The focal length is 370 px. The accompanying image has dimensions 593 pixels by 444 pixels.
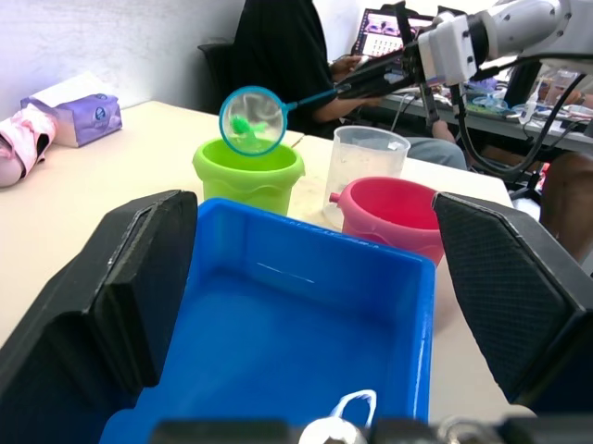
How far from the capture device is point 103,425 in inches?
2.57

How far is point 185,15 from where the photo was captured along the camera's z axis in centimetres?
93.9

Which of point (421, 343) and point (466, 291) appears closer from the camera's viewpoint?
point (466, 291)

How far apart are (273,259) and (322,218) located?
0.571 feet

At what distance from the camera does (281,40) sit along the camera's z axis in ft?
3.211

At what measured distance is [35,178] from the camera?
19.91 inches

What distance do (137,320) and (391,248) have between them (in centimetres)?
25.0

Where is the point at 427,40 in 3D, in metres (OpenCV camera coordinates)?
(0.116, -0.155, 0.317)

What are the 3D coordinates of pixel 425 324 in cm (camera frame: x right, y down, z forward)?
(8.3, 6.6, 23.0)

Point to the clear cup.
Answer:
[367,167]

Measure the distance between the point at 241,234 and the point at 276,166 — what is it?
0.132 meters

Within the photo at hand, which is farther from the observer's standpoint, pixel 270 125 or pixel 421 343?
pixel 270 125

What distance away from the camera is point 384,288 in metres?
0.296

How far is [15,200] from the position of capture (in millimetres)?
448

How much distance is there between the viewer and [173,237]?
80 millimetres

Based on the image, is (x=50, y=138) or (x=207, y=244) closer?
(x=207, y=244)

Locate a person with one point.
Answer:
[278, 55]

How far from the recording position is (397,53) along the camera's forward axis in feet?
1.152

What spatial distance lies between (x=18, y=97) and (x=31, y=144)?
226mm
